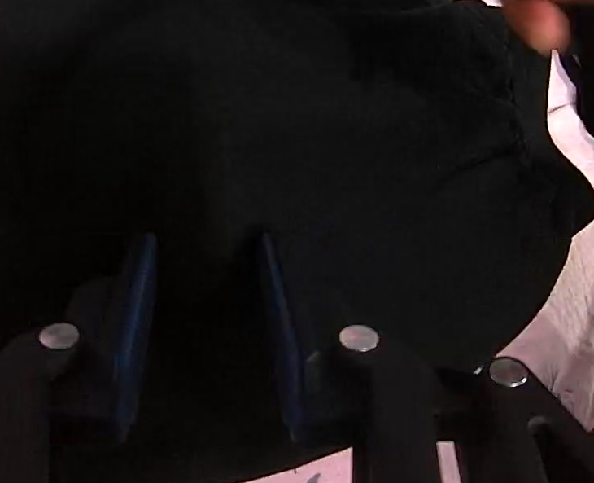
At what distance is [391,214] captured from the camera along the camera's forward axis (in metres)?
0.175

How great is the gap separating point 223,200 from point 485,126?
0.451ft

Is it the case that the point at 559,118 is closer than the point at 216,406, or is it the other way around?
the point at 216,406

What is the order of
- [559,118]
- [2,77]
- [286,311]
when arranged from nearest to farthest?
1. [286,311]
2. [2,77]
3. [559,118]

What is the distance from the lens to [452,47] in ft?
0.671

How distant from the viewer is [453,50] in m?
0.205

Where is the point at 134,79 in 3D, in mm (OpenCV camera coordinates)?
(-46, -45, 130)

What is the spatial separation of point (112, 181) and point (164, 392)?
0.057m

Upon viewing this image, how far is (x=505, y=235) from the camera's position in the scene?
211 millimetres

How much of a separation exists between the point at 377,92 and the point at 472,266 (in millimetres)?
81

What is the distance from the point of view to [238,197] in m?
0.135

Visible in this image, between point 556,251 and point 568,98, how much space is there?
0.277m

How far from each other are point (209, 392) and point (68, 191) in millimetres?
64

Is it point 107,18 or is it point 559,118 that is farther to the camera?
point 559,118

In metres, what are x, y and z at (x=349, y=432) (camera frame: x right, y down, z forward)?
(0.009, 0.029, 0.072)

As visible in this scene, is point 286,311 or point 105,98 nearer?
point 286,311

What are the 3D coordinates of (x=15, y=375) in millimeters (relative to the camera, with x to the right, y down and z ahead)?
(-40, 22, 65)

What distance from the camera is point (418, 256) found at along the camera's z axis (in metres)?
0.181

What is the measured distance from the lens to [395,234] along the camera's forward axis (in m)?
0.175

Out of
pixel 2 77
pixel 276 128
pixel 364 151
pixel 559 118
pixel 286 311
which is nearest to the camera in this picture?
pixel 286 311

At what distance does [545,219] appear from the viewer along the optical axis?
0.226 meters

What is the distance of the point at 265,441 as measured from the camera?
13.5 cm

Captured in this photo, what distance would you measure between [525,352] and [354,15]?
198 millimetres
